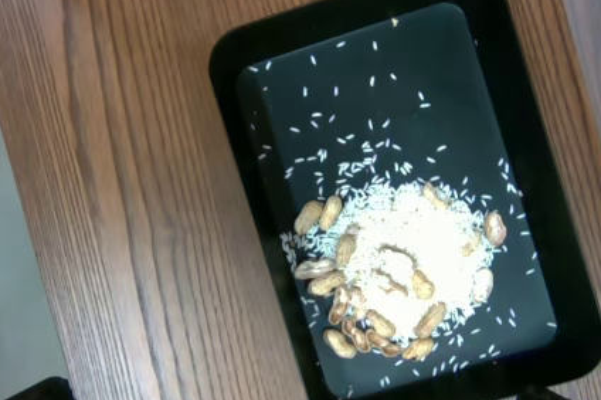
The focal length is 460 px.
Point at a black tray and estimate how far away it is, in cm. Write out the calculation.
Location: (451, 56)
Opposite edges: (263, 244), (551, 158)
Apparent size = sqrt((551 - 263)^2 + (244 - 158)^2) = 301 px
Actual size ≈ 19.2 cm
Distance from the camera = focal length * actual size / apparent size = 460 * 19.2 / 301 = 29.3 cm
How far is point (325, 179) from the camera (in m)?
0.324
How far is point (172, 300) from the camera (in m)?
0.337
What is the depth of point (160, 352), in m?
0.339
